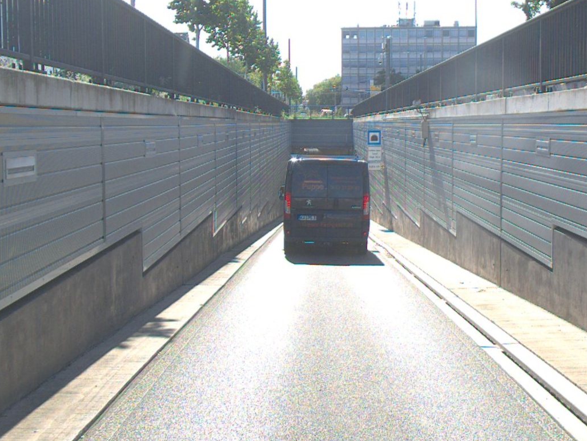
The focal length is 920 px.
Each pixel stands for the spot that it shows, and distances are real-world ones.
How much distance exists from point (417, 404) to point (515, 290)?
6844 mm

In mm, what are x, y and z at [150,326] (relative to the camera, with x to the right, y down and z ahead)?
(-1516, 1067, 9963)

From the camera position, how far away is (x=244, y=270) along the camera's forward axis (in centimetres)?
1746

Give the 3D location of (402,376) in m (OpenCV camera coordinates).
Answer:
(0.91, 1.23, 7.69)

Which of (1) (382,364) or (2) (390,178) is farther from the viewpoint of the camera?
(2) (390,178)

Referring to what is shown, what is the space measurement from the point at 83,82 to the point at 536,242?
5.96 m

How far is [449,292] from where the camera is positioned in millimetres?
13733

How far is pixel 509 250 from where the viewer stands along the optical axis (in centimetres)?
1350

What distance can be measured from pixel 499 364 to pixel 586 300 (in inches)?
76.2

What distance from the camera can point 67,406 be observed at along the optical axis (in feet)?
20.8

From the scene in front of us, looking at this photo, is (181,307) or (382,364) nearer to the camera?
(382,364)

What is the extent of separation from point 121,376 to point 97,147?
7.27 ft

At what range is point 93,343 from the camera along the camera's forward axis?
8344 mm

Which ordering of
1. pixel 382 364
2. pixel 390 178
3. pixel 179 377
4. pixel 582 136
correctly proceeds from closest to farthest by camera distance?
pixel 179 377 → pixel 382 364 → pixel 582 136 → pixel 390 178

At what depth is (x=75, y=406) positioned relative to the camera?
20.9 ft

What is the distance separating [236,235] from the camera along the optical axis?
23.5 m

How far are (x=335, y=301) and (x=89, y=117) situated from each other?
5.33 m

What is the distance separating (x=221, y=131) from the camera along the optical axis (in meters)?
19.7

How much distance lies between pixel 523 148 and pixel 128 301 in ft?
18.9

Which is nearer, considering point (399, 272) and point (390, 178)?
point (399, 272)

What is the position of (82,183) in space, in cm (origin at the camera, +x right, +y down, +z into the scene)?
(-181, -30, 802)

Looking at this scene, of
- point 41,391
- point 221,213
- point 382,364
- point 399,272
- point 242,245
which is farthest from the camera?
point 242,245

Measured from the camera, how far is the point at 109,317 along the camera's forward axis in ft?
29.7
